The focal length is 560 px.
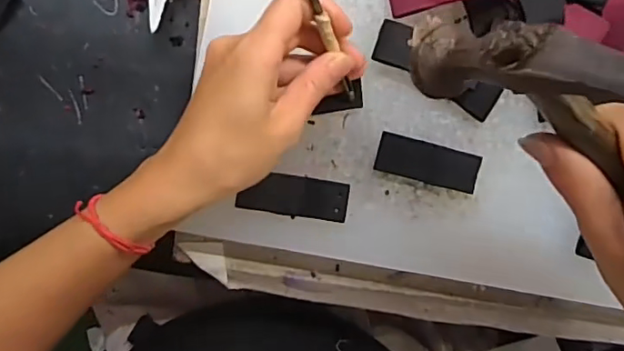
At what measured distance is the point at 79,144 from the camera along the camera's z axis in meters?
0.37

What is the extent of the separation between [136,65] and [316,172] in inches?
5.58

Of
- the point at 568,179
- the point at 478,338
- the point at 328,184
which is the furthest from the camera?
the point at 478,338

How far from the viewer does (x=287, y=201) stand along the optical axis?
344 millimetres

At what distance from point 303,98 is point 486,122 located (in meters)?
0.14

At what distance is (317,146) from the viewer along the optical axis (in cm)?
34.8

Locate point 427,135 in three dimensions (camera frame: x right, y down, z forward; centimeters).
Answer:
(7.4, -2.5, 35.8)

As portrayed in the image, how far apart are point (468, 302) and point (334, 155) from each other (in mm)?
147

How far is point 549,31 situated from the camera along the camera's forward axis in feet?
0.70

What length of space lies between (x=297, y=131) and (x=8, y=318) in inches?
6.99

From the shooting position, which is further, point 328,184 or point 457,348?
point 457,348

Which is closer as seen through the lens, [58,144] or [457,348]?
[58,144]

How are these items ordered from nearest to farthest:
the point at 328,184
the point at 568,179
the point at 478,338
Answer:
the point at 568,179 < the point at 328,184 < the point at 478,338

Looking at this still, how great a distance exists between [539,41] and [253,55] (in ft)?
0.42

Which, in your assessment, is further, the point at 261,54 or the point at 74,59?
the point at 74,59

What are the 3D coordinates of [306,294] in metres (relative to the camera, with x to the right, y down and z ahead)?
(-0.004, 0.083, 0.384)

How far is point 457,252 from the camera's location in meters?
0.37

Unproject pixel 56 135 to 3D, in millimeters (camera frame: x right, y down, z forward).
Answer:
(-169, -26, 365)

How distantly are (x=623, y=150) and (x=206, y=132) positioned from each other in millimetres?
187

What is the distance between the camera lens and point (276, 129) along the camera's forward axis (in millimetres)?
281

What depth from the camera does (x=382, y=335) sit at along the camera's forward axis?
1.615ft

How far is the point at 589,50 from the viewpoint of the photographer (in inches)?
7.94

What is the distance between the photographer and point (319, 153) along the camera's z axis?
1.144 ft
